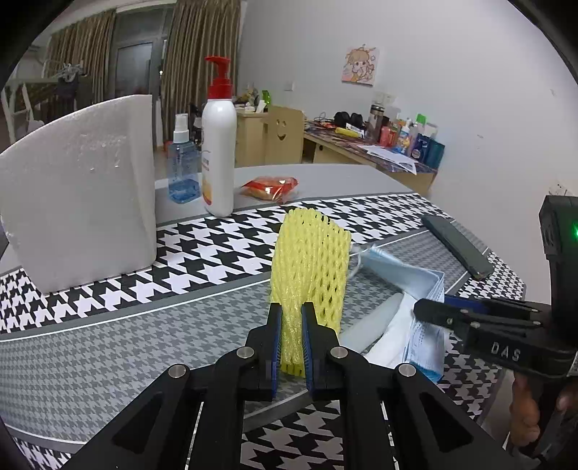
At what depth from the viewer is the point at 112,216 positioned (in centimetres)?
13.8

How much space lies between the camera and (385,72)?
3.030 feet

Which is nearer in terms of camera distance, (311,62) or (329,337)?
(329,337)

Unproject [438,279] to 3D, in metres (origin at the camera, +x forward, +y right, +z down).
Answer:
(0.164, 0.130, 0.024)

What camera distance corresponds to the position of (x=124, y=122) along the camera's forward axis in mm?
102

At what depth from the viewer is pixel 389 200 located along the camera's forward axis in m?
0.400

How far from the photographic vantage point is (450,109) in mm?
718

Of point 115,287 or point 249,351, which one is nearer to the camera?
point 249,351

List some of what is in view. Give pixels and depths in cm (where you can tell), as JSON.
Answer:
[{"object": "white pump bottle", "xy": [217, 152], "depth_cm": 21.6}, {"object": "masks", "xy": [401, 271], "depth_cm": 19.0}, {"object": "red snack packet", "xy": [271, 186], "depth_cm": 30.9}, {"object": "yellow foam net sleeve", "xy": [311, 260]}, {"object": "big white foam block", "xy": [83, 188]}, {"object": "blue spray bottle", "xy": [182, 166], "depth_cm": 26.0}]

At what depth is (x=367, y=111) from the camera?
1159 mm

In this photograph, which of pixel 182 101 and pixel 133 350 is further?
pixel 182 101

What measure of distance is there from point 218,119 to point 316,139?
30.07 inches

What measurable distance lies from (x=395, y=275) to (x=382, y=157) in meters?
0.706

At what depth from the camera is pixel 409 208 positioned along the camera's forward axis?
390 millimetres

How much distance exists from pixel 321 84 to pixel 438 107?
0.995 m

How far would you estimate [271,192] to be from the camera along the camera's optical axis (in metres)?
0.306

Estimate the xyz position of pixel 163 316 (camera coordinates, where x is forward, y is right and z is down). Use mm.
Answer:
(153, -102, 52)

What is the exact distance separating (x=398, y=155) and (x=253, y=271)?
948 mm
